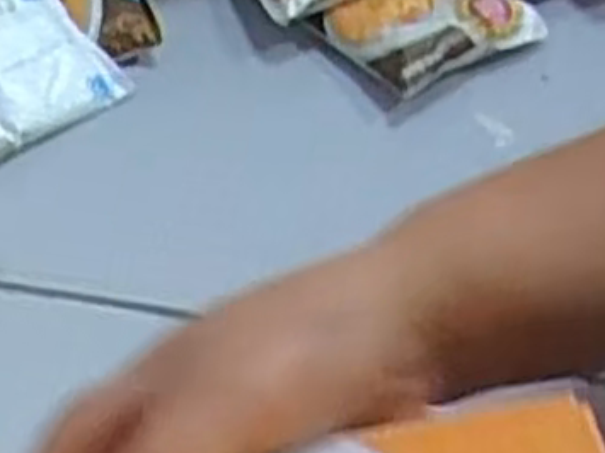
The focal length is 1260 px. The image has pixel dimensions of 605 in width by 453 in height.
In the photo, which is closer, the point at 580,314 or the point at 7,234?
the point at 580,314

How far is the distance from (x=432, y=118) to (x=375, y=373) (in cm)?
27.4

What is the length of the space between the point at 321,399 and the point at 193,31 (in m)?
0.36

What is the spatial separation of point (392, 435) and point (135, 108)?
1.024 ft

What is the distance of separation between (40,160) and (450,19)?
21.6 centimetres

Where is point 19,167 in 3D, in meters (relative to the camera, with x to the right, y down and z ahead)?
(-0.136, -0.028, 0.610)

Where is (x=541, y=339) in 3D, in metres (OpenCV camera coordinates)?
(0.074, 0.035, 0.391)

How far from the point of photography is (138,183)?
615mm

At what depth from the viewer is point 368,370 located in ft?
1.21

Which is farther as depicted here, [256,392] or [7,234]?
[7,234]

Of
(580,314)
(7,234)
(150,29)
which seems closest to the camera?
(580,314)

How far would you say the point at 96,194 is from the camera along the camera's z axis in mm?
607

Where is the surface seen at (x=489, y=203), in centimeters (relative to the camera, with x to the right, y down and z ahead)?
(5.9, -0.7, 39.4)

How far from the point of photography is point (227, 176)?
0.62 meters

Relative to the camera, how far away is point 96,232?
1.990 feet

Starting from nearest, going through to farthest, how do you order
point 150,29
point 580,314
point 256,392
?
1. point 256,392
2. point 580,314
3. point 150,29

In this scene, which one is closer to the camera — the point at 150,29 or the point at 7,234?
the point at 7,234

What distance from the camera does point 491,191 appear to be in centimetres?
39.8

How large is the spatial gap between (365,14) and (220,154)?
0.351 feet

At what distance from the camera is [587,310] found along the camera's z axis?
0.39 m

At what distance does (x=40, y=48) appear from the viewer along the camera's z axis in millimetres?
632

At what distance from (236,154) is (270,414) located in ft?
0.93

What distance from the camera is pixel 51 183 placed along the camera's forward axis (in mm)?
605
